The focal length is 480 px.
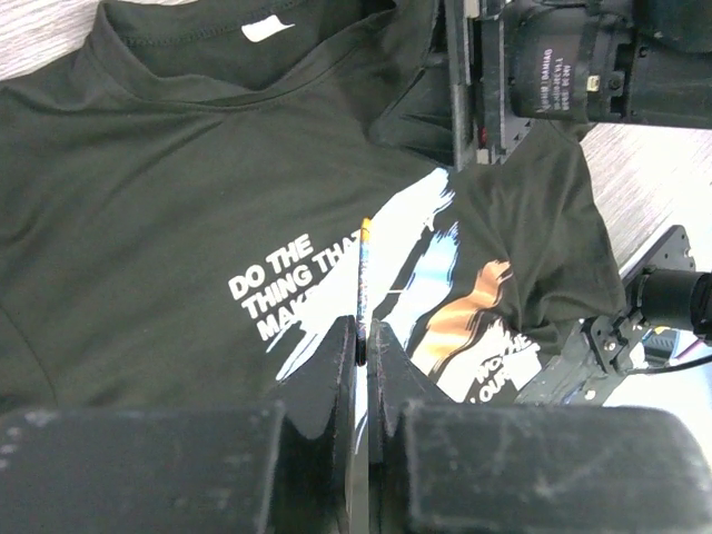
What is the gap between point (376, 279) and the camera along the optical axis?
346 mm

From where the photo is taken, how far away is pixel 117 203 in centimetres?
27.3

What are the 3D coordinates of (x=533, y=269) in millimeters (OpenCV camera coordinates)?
(155, 3, 417)

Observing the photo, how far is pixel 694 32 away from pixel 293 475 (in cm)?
21.8

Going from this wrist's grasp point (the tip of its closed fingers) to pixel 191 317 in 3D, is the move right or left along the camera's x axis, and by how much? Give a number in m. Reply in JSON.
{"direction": "left", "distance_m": 0.100}

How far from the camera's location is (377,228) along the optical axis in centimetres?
35.0

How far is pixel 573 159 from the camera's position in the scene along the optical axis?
414 mm

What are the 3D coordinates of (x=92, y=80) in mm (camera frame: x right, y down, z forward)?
(-139, -98, 255)

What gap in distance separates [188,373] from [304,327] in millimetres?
78

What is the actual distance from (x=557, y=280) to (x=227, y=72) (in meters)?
0.32

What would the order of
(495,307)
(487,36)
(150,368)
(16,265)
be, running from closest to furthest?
(487,36), (16,265), (150,368), (495,307)

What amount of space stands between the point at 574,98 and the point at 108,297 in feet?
0.88

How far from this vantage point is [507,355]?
1.385 ft

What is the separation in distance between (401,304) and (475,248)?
79 mm

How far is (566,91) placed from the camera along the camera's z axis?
9.19 inches

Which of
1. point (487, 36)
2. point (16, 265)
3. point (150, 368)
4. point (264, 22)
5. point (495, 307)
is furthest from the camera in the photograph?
point (495, 307)

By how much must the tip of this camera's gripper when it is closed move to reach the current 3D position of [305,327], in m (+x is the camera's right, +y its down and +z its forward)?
(-0.034, 0.022, 0.175)

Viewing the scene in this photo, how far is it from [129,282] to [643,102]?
0.927ft

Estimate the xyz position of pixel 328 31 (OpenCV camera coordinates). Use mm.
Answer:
(-19, -161, 329)

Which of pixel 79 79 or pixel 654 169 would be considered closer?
pixel 79 79

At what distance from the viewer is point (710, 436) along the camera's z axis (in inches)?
24.42

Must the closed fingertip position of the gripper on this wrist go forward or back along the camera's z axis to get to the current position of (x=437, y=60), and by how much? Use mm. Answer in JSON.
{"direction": "forward", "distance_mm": 108}

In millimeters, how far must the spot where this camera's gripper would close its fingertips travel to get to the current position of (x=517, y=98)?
170

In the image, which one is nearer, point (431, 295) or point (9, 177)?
point (9, 177)

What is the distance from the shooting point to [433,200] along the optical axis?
369 mm

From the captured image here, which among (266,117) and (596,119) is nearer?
(596,119)

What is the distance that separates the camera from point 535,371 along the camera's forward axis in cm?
44.6
